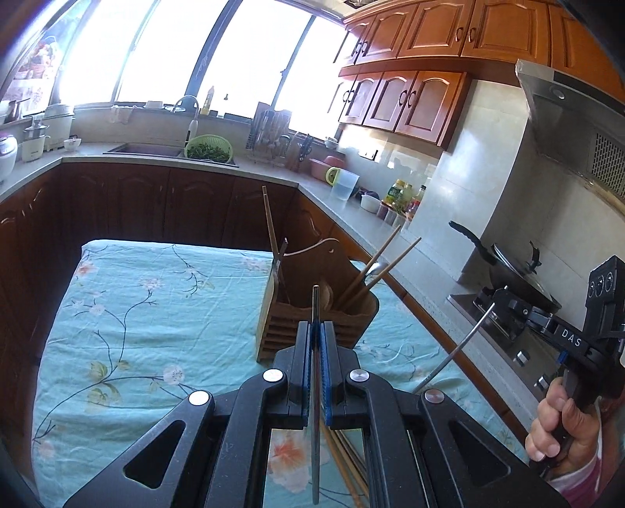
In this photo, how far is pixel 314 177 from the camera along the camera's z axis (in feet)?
5.252

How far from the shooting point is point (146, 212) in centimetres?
100.5

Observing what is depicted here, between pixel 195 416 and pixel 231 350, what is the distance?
294 millimetres

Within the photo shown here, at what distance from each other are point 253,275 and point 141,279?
0.772 feet

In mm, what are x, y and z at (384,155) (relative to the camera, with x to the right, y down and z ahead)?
(473, -773, 1484)

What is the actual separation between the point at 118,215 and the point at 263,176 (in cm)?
83.6

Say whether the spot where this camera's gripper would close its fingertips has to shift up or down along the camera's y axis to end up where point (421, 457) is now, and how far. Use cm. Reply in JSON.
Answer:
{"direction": "down", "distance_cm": 2.3}

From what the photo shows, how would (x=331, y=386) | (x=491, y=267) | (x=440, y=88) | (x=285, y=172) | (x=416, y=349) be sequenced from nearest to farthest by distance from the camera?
(x=331, y=386)
(x=416, y=349)
(x=491, y=267)
(x=440, y=88)
(x=285, y=172)

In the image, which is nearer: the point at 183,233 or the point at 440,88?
the point at 440,88

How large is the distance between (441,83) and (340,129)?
1.258 metres

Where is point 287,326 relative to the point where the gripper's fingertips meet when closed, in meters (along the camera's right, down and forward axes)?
(-0.036, 0.040, 0.169)

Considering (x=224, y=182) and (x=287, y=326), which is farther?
(x=224, y=182)

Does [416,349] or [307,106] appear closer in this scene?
[416,349]

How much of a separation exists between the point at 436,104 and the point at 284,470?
1.291m

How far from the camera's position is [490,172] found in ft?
2.227

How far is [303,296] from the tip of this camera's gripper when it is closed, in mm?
207

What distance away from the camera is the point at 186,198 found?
1.080 metres

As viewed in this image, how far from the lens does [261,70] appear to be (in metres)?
1.349

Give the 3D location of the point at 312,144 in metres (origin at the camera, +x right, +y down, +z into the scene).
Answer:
(-0.031, -0.953, 1.693)

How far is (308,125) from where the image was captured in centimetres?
176.1

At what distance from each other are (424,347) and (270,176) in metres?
1.108

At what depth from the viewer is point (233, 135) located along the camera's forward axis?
1420 mm

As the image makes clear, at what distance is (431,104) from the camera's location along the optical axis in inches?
32.84

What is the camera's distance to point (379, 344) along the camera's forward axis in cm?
45.3

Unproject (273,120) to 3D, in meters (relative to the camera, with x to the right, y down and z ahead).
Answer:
(-0.278, -0.957, 1.340)

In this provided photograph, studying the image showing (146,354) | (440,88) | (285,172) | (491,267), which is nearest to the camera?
(146,354)

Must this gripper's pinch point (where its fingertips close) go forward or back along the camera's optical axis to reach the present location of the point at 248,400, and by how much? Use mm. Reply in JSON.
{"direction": "back", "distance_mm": 64}
